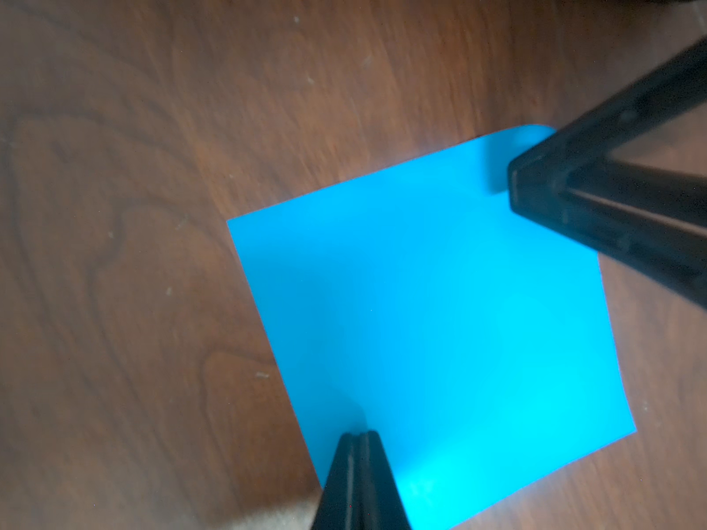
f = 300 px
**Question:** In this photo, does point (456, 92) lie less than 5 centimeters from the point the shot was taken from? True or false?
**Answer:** false

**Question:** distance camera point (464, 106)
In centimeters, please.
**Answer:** 9.7 centimeters

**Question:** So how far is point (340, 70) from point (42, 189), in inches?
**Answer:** 3.4 inches

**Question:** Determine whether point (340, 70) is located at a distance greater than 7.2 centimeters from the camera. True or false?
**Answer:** true

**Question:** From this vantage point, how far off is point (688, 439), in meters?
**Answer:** 0.119 meters

